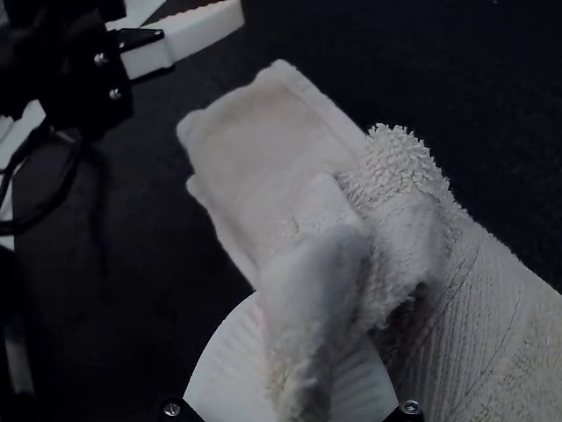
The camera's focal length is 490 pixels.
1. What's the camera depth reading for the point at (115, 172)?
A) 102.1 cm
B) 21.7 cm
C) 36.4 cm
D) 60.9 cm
C
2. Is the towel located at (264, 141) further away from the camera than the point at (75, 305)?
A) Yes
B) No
B
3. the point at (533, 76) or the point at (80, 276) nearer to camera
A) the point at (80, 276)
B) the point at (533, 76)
B
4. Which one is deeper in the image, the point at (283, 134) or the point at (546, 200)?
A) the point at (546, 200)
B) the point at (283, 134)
B
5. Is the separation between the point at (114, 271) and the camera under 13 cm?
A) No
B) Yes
A
